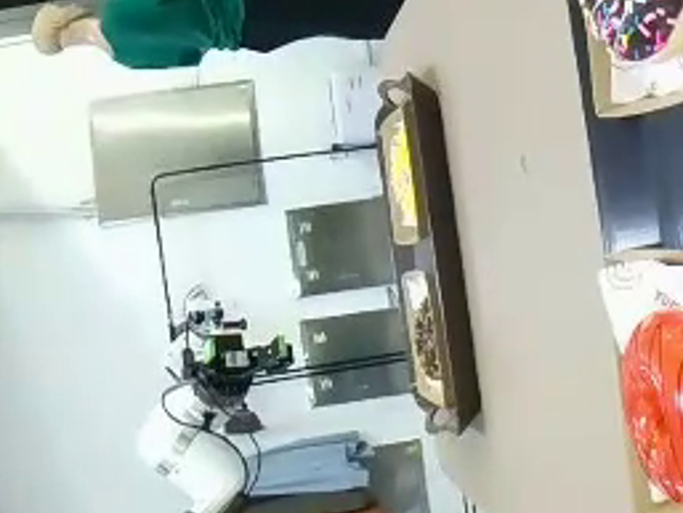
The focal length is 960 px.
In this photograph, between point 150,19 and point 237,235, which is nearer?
point 150,19

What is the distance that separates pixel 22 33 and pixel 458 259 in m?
3.997

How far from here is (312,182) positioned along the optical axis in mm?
4498

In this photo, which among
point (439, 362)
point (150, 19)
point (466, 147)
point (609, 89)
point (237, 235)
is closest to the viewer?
point (609, 89)

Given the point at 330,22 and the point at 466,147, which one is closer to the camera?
the point at 466,147

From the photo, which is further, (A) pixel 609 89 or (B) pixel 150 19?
(B) pixel 150 19

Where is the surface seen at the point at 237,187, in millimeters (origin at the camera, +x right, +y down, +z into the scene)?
(-483, -322, 4461)

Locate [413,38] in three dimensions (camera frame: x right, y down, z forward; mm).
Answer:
(77, -242, 1049)

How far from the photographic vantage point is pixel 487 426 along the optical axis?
95.0 cm

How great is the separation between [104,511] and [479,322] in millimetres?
3749

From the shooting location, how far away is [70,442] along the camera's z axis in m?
4.297

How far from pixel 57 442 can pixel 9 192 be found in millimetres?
1182

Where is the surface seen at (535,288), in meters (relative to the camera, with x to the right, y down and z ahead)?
(0.146, 0.023, 0.718)

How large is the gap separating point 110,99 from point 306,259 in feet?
3.934

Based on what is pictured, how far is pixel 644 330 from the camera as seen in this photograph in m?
0.426

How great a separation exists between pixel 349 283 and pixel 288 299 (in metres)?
0.292

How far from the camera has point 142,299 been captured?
4387 millimetres

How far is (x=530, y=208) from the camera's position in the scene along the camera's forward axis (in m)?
0.712

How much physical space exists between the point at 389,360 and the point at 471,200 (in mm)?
3600

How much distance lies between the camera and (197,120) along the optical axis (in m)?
4.468

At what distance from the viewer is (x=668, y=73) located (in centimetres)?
37.0

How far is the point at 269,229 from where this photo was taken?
14.627 feet

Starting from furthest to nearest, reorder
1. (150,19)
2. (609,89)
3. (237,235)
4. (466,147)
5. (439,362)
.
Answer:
1. (237,235)
2. (150,19)
3. (439,362)
4. (466,147)
5. (609,89)
